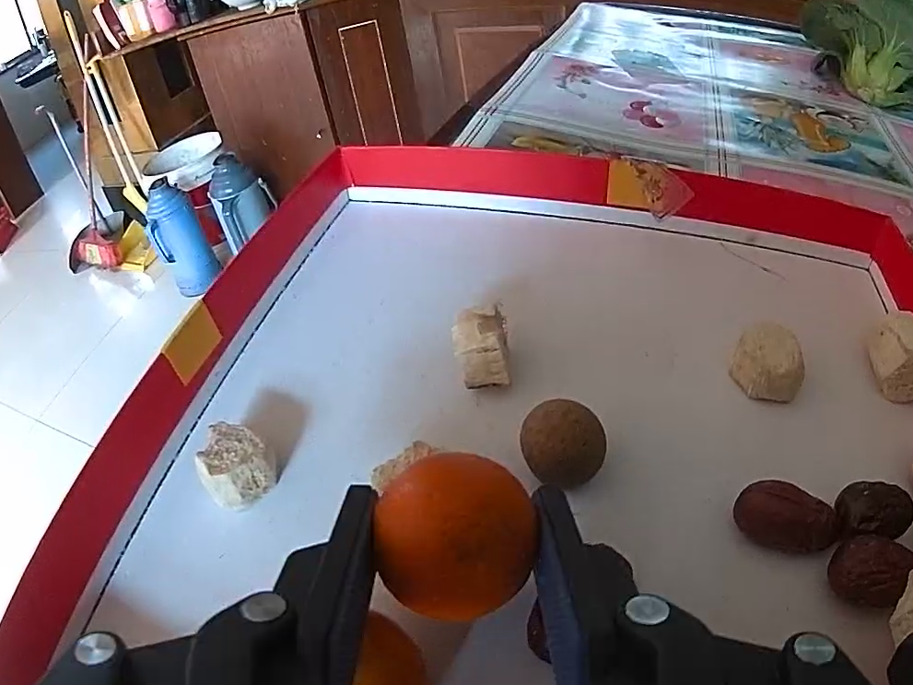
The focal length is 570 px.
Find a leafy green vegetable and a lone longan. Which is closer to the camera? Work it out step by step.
Leafy green vegetable: pixel (868, 49), depth ≈ 31.3 cm
Lone longan: pixel (561, 443), depth ≈ 13.5 cm
Depths: 13.5 < 31.3
Closer: lone longan
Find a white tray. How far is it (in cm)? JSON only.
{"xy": [641, 269], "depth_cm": 20.9}
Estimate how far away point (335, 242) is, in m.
0.236
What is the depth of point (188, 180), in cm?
149.4
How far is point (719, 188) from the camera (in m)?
0.210
